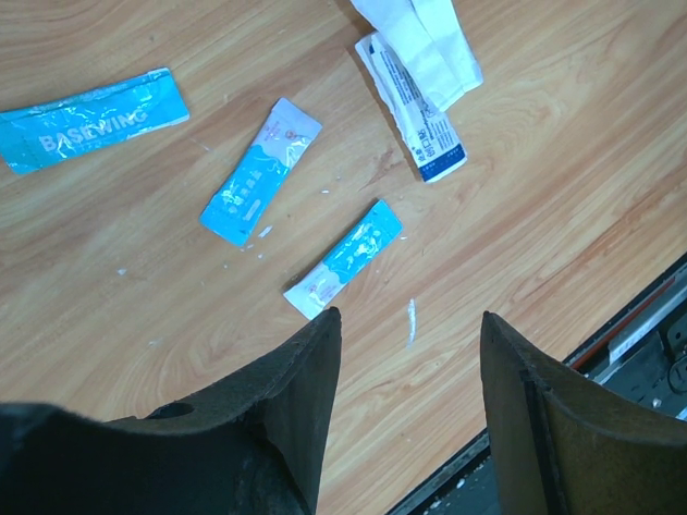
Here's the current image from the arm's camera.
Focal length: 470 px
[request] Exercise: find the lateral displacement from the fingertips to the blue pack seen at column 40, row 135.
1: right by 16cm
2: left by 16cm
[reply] 2
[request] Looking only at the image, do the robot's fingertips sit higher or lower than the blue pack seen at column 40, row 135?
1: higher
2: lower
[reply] 2
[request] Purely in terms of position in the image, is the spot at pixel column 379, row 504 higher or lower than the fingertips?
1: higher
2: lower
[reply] 2
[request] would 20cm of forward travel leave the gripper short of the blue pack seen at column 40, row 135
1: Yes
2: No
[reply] 2
